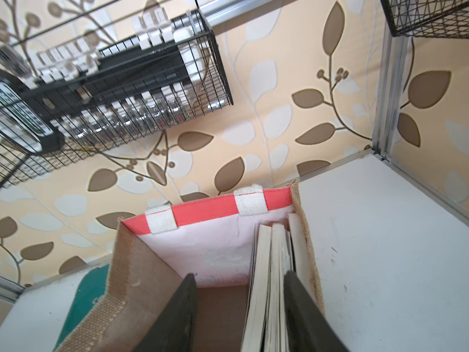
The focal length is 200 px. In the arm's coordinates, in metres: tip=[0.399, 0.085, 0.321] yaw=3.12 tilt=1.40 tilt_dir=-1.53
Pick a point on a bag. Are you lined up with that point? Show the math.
Bag: at (307, 249)
Where the gripper would land, going straight down: below the image
Gap right in the image ~ 0.039 m
Gap up in the image ~ 0.068 m
Image right, in the arm's axes = (cos(yaw), sin(yaw)) = (cos(3.12), sin(3.12)) = (-1.000, 0.022)
Image up, in the arm's axes = (-sin(yaw), cos(yaw)) = (-0.022, -1.000)
Move = gap right * image right + gap up * image up = 0.039 * (-1.000, 0.022) + 0.068 * (-0.022, -1.000) = (-0.040, -0.067) m
Goal = tip + move = (0.399, 0.085) + (-0.040, -0.067) = (0.359, 0.018) m
Distance to move = sqrt((-0.040)**2 + (-0.067)**2) = 0.078 m
Lined up (within 0.02 m)? 0.078 >= 0.02, so no
